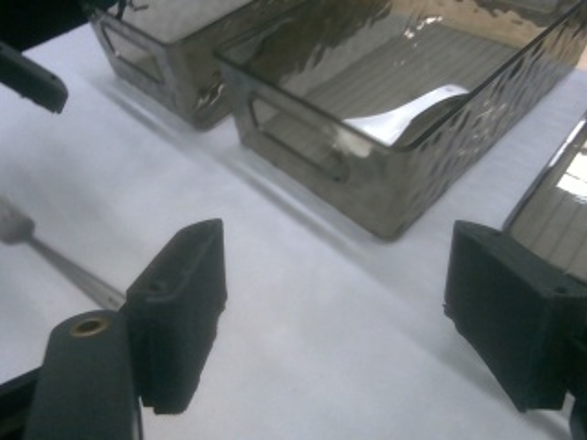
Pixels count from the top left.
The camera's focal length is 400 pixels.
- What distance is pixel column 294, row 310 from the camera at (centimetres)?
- 22.2 centimetres or so.
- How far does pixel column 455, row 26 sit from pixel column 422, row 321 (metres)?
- About 0.311 metres.
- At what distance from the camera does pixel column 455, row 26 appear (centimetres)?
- Pixel column 455, row 26 sits about 38.3 centimetres away.
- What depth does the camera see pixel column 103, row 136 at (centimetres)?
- Maybe 33.7 centimetres.
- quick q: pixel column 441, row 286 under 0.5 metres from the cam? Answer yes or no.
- yes
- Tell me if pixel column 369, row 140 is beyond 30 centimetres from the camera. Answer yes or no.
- no
